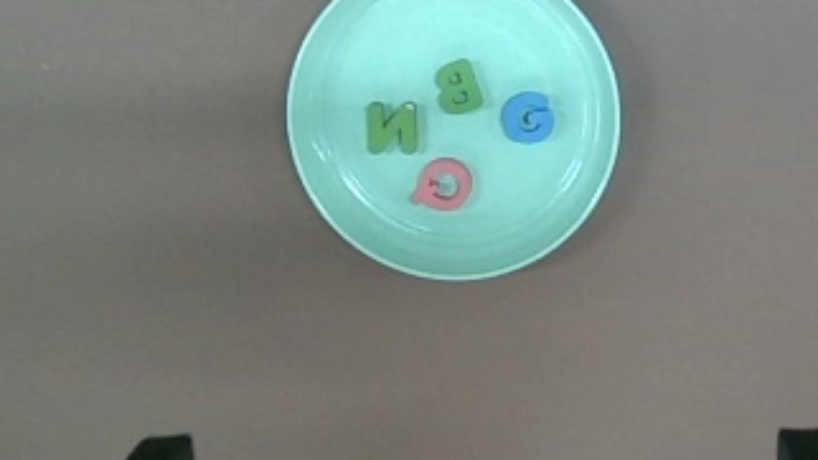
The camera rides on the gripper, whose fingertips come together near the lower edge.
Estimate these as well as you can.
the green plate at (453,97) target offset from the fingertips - 4.5 cm left, 0.4 cm up, 44.1 cm forward
